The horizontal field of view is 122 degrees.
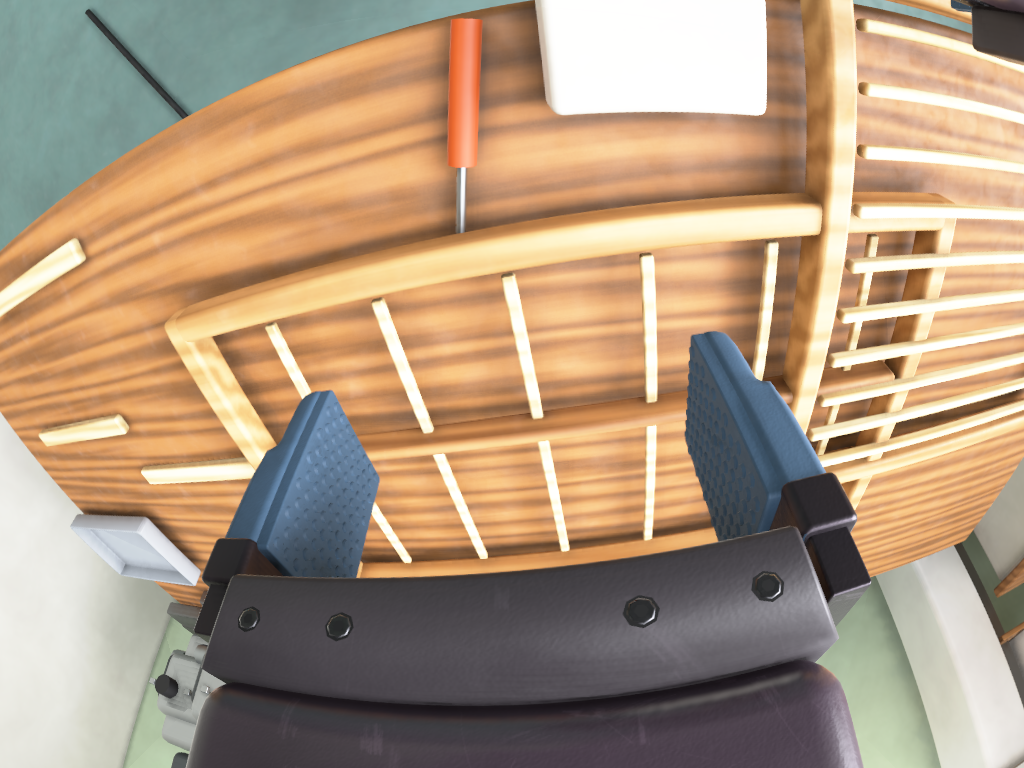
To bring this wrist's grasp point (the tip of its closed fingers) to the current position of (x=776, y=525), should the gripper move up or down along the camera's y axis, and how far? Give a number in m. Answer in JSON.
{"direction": "down", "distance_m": 0.017}

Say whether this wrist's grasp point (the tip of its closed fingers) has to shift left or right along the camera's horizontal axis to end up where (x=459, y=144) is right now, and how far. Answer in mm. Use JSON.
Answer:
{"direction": "left", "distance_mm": 49}

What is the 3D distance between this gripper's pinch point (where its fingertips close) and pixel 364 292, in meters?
0.359

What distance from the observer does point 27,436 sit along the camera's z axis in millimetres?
710

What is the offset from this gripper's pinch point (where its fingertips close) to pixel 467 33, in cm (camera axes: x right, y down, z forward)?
(-3.9, -30.7, 20.0)

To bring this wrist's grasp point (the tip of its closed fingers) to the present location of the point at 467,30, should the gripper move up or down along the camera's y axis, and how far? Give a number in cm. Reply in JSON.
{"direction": "up", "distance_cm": 30.9}

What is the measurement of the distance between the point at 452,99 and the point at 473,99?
0.019 metres

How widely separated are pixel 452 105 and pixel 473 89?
0.078 ft

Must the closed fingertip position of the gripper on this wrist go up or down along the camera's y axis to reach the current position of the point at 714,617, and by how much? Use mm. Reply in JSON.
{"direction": "down", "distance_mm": 21}

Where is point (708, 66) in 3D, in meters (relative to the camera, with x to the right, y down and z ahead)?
(0.151, -0.244, 0.291)

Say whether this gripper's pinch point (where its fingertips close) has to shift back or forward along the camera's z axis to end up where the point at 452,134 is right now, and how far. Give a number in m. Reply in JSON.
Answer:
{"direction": "forward", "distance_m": 0.261}

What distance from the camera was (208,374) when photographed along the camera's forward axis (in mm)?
512

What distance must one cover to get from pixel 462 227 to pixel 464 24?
0.198 meters

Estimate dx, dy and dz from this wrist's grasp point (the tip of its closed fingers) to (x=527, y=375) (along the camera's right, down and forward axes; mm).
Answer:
(16, -18, 409)

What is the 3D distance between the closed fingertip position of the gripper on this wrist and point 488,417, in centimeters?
50.5

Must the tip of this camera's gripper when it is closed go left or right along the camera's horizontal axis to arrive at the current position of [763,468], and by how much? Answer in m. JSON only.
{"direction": "right", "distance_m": 0.044}

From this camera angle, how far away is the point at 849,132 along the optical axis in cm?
32.0

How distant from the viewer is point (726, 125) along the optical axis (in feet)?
1.297

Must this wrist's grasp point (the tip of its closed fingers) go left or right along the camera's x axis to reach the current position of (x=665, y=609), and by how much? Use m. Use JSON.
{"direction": "right", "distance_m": 0.019}

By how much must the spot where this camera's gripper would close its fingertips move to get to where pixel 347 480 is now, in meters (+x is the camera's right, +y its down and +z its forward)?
(-0.046, 0.018, -0.007)
